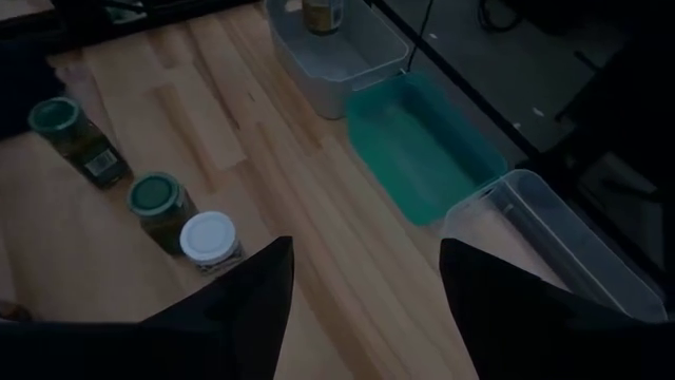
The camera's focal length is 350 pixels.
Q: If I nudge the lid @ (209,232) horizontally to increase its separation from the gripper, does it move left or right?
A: Left.
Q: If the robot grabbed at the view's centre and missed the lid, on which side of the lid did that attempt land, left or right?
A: Right.
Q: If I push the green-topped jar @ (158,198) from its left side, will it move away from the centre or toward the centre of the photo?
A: Toward the centre.
